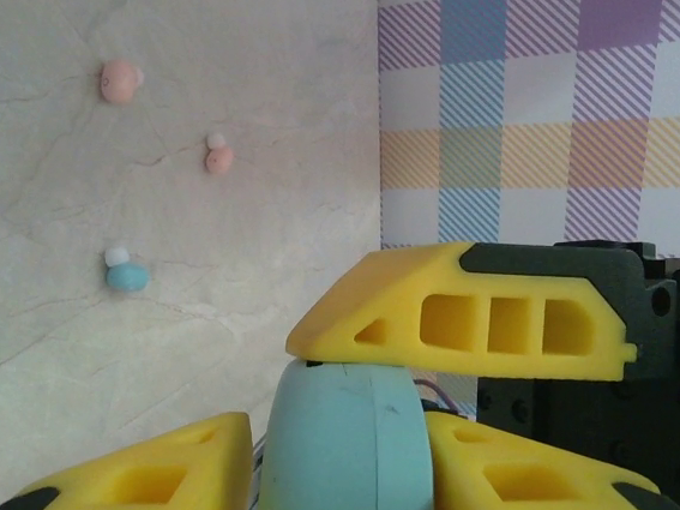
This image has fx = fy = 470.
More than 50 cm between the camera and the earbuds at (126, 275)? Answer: No
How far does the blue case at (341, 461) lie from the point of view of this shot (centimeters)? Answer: Approximately 6.8 cm
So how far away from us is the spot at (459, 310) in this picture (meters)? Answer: Approximately 0.092 m
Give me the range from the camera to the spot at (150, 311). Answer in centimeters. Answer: Approximately 27.0 cm
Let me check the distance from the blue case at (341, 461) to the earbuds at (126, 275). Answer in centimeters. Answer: Approximately 20.3 cm
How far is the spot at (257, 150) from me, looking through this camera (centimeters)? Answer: Approximately 36.9 cm
